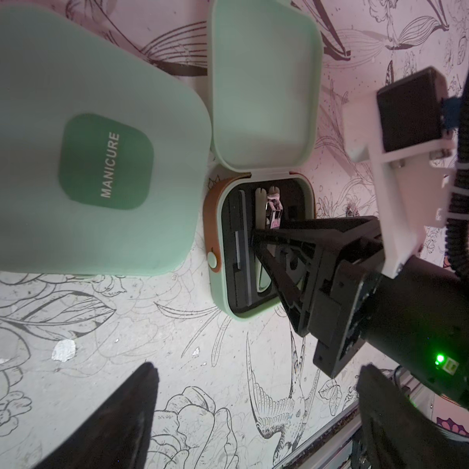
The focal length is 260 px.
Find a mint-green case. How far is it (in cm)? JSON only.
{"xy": [78, 140], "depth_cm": 12.3}
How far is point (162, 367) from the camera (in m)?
0.19
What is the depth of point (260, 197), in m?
0.21
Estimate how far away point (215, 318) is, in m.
0.22
